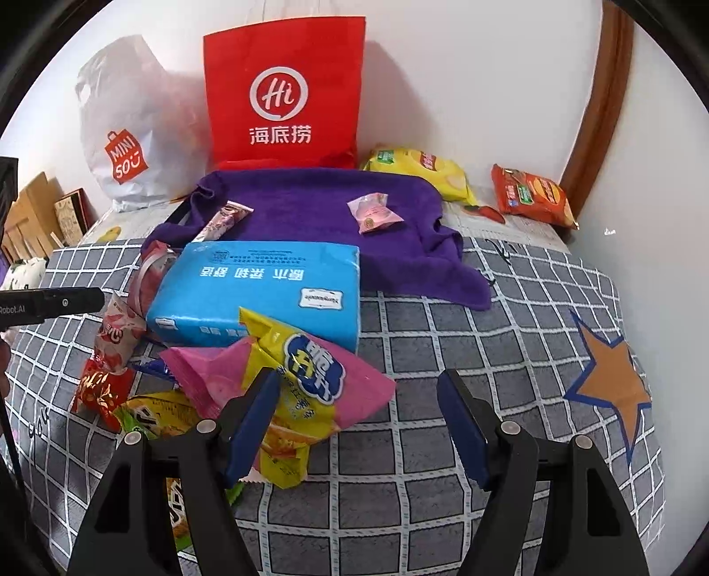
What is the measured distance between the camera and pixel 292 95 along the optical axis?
0.928 feet

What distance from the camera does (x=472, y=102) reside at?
14.24 inches

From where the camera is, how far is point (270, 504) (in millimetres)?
127

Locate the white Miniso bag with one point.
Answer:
(128, 146)

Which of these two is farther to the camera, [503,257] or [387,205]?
[387,205]

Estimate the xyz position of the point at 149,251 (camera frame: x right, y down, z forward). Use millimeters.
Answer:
(-198, -47, 197)

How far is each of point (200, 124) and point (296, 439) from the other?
490mm

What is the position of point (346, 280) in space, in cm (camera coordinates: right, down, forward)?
(-1.0, -1.4, 18.4)

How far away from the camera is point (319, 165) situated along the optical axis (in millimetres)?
366

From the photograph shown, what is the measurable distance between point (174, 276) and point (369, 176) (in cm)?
30.0

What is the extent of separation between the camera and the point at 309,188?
1.223 feet

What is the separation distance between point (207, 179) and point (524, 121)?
0.572 metres

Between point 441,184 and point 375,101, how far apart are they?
7.56 inches

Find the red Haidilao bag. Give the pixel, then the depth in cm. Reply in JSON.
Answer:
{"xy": [283, 97], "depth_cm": 28.5}

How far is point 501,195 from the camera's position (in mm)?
412

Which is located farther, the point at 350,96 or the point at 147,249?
the point at 350,96

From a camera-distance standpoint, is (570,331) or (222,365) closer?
(222,365)

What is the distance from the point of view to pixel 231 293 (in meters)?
0.168

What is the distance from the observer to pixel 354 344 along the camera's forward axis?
0.164 meters

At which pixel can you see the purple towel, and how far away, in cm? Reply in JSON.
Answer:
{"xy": [318, 208], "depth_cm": 34.5}
